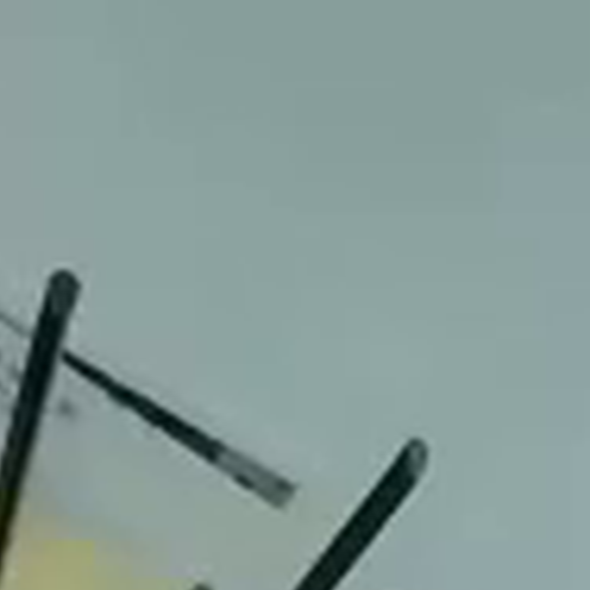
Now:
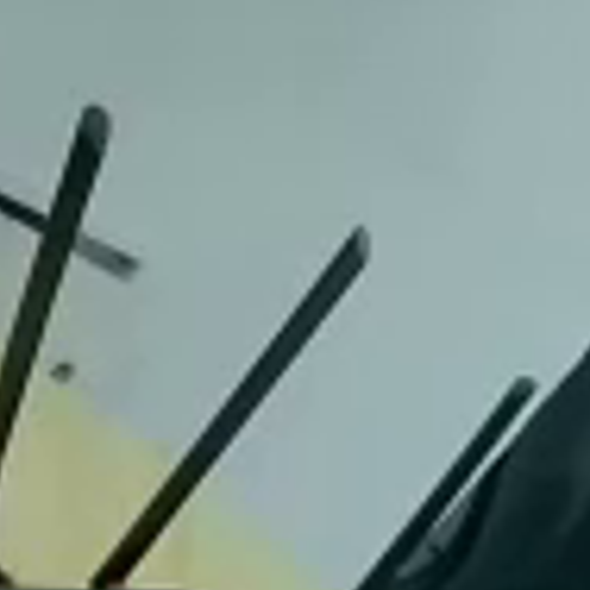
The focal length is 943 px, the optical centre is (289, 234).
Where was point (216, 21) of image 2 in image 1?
[378, 229]
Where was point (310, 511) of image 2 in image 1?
out of view
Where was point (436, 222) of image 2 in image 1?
out of view
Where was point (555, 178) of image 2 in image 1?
out of view
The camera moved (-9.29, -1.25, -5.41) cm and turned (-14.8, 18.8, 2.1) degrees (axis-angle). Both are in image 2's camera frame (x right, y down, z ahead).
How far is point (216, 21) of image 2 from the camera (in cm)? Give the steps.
Same point in image 1: (378, 229)
Lens distortion: small
With the camera's turn undone = (378, 229) rotated by (14.8, -18.8, -2.1) degrees = (55, -23)
Parallax in x = 55 - 216 = -161 px
Pixels from centre = 55 - 289 = -234 px
Depth = (focal length × move right - pixels from centre × move ahead) / parallax = (943 × (-9.29) - (-234) × (-5.41)) / (-161) = (-8760.47 - 1265.94) / (-161) = -10026.41 / (-161) = 62.3 cm
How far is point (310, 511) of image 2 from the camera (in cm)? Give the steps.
Same point in image 1: out of view, so can't triangulate
Depth by eye ≈ 94.1 cm
